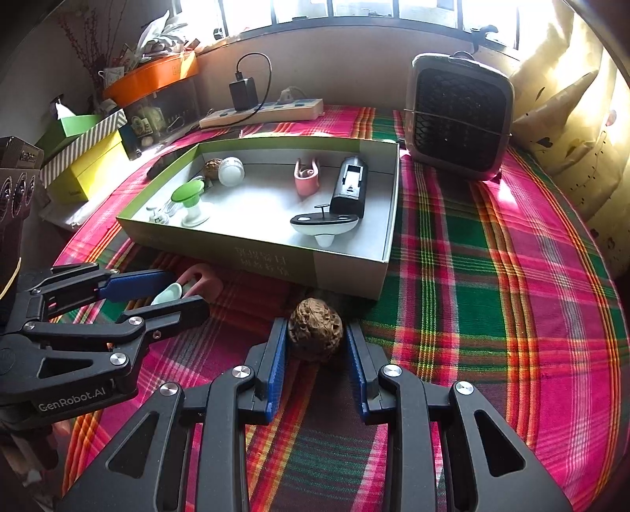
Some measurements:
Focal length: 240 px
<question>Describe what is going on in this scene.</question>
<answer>Two dark grippers with blue pads reach over a table by a window, and the one at the bottom centre has a walnut between its fingers. An open box holding several small items sits in the middle of the table. A power strip, storage boxes and a heater-like appliance are behind it.</answer>
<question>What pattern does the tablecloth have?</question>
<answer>Multicoloured plaid</answer>
<question>What's the distance to pixel (222,67) from the camera position?</question>
<answer>17.7 inches</answer>
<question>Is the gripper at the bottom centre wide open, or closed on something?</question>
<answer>Closed on a walnut</answer>
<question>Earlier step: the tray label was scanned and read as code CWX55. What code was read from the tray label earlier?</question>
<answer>CWX55</answer>
<question>Depth reading at the brown walnut at pixel (315,335)?</question>
<answer>4.0 inches</answer>
<question>What's the depth of the heater at pixel (459,114) in this frame?</question>
<answer>6.7 inches</answer>
